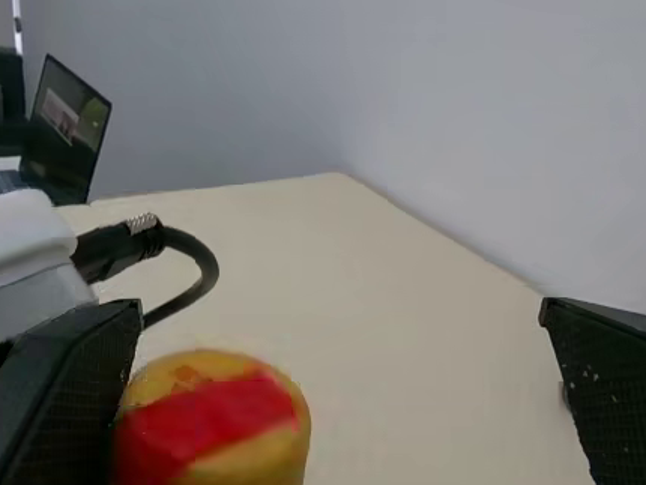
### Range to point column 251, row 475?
77 millimeters.

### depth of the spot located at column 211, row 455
76 millimeters.

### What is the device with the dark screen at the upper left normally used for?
It is normally used for displaying images and information.

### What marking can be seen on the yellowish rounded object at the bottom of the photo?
It has a wide red band across it.

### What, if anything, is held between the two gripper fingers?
Nothing is held between them.

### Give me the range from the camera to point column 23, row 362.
70 millimeters.

